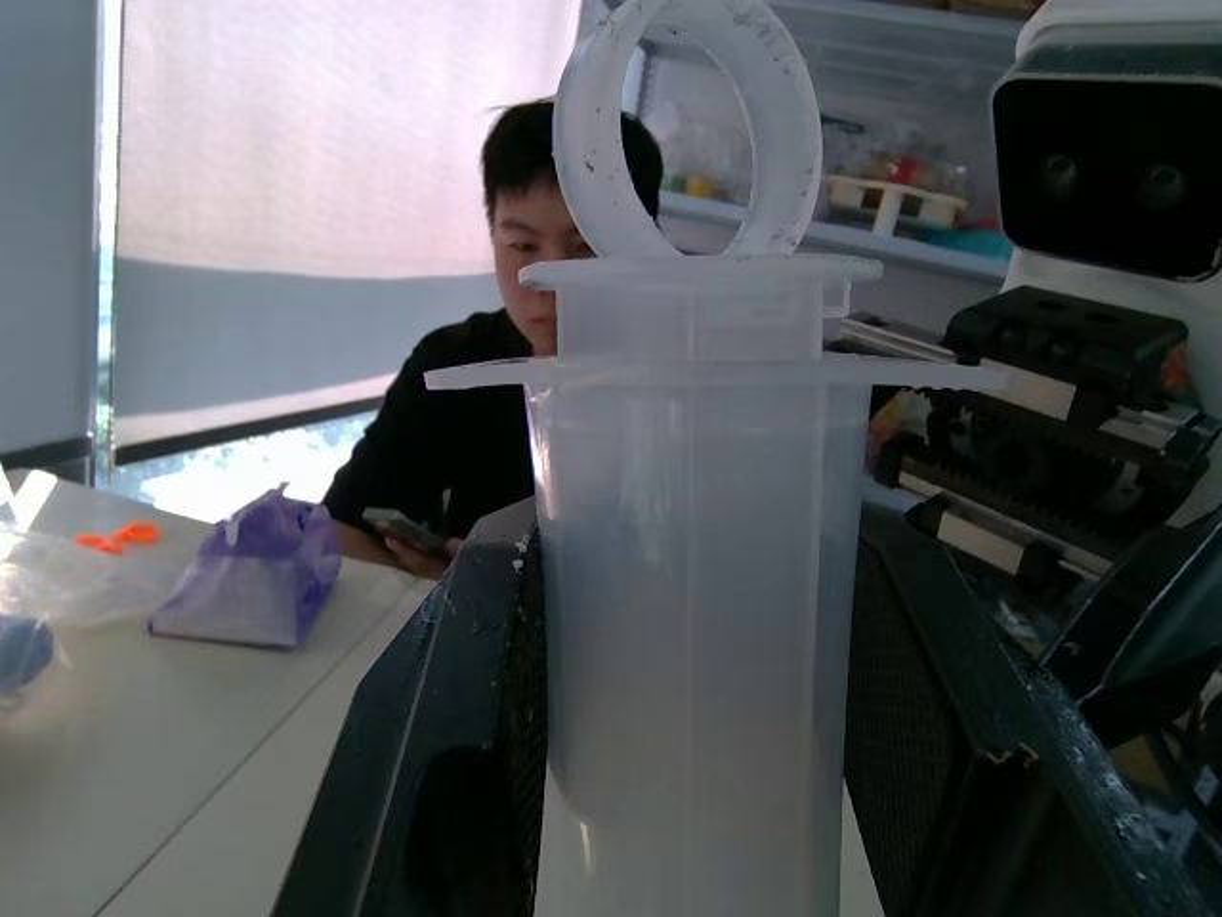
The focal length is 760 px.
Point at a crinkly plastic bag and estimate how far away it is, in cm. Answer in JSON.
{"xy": [260, 577], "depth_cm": 52.1}
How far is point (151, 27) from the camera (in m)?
0.926
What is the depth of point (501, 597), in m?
0.073
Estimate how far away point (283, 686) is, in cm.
49.2
